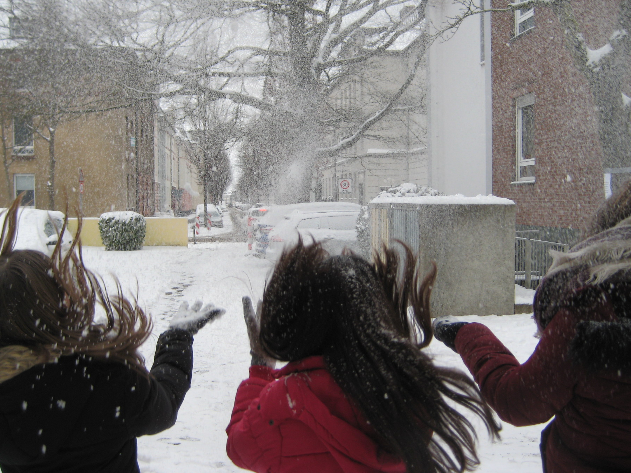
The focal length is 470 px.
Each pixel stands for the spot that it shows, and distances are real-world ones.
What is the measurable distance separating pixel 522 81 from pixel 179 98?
389 inches

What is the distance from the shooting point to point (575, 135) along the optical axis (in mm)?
8591

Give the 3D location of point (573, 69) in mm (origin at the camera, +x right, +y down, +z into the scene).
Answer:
(4640, -2999, 8517)

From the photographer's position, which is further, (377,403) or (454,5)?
(454,5)

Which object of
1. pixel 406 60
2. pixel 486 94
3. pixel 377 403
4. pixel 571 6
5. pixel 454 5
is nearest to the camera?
pixel 377 403

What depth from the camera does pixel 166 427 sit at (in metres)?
1.36

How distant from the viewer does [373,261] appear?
1277mm

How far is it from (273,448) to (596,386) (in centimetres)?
73

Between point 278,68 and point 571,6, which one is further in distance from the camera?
point 278,68

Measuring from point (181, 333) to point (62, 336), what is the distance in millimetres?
367

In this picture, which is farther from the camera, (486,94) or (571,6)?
(486,94)

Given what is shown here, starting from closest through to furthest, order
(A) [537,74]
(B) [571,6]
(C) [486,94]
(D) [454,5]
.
(B) [571,6] → (A) [537,74] → (C) [486,94] → (D) [454,5]

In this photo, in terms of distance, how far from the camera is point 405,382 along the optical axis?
43.3 inches

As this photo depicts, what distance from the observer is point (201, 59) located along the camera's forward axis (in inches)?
552

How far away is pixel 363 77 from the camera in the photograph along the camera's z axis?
16.1m

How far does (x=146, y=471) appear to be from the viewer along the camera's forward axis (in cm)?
256

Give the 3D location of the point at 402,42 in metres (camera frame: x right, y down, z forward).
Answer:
(3.13, -6.99, 16.93)

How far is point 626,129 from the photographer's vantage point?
6414 mm

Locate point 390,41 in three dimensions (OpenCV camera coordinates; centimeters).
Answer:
(250, -653, 1572)

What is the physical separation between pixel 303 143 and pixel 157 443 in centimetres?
1536

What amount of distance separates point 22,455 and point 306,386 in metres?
0.67

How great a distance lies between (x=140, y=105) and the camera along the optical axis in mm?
13934

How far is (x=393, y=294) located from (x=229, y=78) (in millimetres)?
14954
